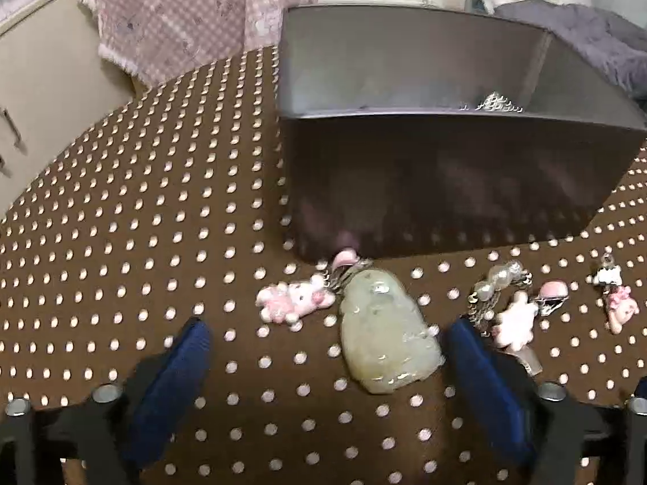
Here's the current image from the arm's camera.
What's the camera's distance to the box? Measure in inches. 4.2
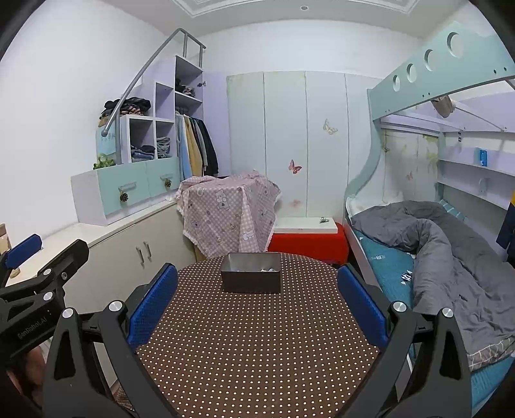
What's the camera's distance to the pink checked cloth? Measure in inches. 49.5
